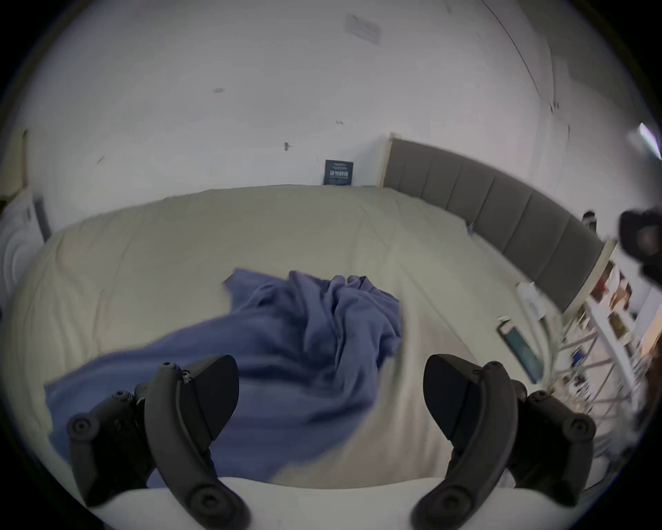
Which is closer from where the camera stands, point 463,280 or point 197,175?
point 463,280

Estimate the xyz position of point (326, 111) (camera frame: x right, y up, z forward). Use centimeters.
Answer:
(-2.5, 79.2, 80.7)

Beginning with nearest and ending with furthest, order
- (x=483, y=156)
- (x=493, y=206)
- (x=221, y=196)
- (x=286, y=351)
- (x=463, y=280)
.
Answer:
(x=286, y=351), (x=463, y=280), (x=493, y=206), (x=221, y=196), (x=483, y=156)

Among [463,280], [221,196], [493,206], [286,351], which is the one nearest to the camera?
[286,351]

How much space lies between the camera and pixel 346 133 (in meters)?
0.922

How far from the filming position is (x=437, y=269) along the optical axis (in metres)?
0.482

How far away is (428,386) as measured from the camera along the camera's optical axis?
0.261 feet

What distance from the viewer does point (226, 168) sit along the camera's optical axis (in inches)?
30.74

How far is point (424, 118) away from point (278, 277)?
1444mm

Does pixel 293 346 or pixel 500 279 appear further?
pixel 500 279

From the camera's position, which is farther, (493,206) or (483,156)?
(483,156)

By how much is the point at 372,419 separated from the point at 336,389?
6.5cm

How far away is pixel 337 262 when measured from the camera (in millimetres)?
435

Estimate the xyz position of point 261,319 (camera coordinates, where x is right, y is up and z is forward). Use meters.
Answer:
(-0.095, -0.073, 0.252)

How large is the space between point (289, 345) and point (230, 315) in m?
0.097

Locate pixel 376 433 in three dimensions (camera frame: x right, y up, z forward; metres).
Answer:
(0.055, -0.205, 0.177)

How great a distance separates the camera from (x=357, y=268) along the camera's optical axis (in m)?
0.428

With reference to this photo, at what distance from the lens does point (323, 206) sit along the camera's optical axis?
2.359ft

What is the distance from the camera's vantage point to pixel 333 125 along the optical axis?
2.857ft

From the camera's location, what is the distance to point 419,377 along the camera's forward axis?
24.7 cm

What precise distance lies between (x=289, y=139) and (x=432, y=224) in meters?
0.779

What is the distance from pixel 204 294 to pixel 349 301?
24.2 centimetres

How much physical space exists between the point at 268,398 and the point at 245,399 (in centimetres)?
2.7
